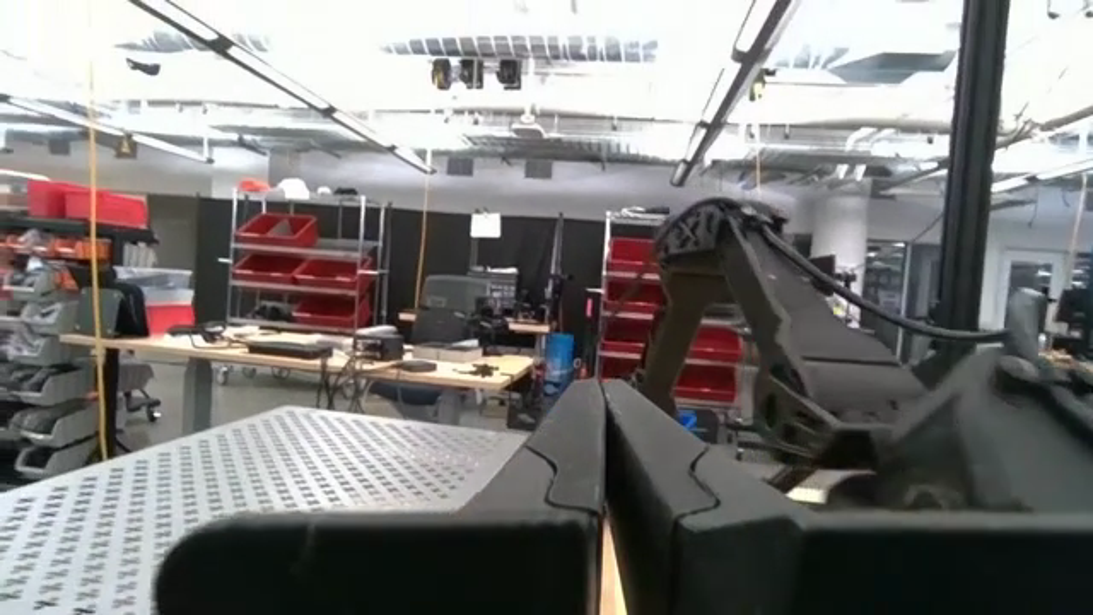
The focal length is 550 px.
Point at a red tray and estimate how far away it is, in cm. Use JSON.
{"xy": [251, 233], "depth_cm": 464.4}
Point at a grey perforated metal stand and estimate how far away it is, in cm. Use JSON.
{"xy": [93, 523], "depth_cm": 25.8}
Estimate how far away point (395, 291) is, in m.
4.827
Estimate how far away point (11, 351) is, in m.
2.229
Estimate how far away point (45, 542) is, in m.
0.239
